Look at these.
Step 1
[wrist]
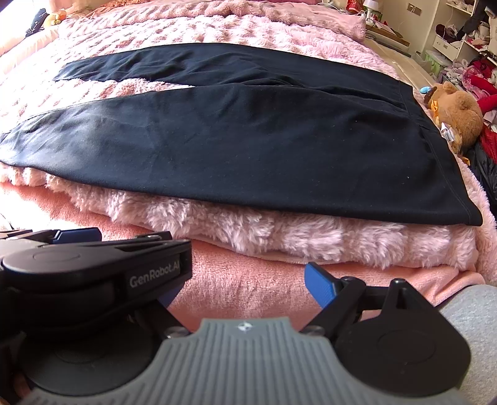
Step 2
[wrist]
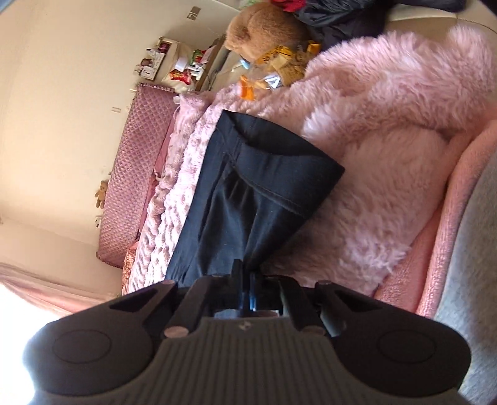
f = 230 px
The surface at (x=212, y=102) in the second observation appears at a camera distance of 0.890m.
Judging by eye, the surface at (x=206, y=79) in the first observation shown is 0.378m from the camera.
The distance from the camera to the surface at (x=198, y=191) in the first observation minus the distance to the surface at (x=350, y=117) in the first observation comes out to -0.050m.
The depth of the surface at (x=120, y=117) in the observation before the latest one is 0.331m.
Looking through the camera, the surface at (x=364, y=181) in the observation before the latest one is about 0.242m away.
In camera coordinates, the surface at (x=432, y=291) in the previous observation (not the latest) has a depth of 0.209m.
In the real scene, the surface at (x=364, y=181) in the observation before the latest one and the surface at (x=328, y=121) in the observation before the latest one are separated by 0.106m, point to point.
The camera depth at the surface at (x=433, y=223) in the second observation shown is 0.119m.
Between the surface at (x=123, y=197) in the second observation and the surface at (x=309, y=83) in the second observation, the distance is 2.289m.
